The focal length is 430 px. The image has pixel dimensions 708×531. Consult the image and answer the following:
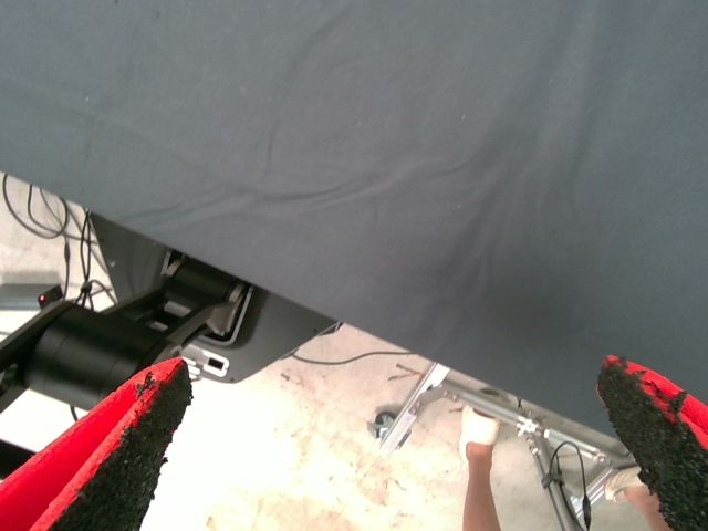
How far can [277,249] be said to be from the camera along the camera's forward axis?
30.3cm

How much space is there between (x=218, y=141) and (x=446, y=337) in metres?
0.21

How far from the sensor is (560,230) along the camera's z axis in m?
0.28

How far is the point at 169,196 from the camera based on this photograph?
0.29 m

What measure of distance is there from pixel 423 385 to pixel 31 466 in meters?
1.08

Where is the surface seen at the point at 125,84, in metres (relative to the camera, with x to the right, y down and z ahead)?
(-0.148, -0.110, 0.265)

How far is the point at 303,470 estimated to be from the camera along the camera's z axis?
1197 mm

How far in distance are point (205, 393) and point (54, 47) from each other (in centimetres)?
104.2

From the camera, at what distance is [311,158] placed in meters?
0.28

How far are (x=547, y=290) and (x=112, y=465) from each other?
28.5 cm

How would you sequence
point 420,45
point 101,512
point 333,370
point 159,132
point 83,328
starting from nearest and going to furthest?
point 101,512 < point 420,45 < point 159,132 < point 83,328 < point 333,370

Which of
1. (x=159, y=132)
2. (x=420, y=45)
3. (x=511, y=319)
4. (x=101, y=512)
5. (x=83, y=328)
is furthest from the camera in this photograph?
(x=83, y=328)

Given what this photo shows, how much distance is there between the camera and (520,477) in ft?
3.88

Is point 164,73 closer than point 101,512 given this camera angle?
No

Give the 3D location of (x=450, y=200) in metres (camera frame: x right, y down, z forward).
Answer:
(0.059, -0.039, 0.280)

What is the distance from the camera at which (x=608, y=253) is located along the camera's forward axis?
0.28 metres

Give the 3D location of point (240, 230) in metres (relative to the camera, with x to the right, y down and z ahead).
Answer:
(-0.085, -0.020, 0.299)

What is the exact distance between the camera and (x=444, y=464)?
1.20 metres

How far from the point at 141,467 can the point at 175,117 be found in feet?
0.81

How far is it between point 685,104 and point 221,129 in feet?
0.92

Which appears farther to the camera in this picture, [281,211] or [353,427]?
[353,427]

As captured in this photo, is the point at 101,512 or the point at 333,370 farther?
the point at 333,370

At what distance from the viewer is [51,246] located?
3.392ft
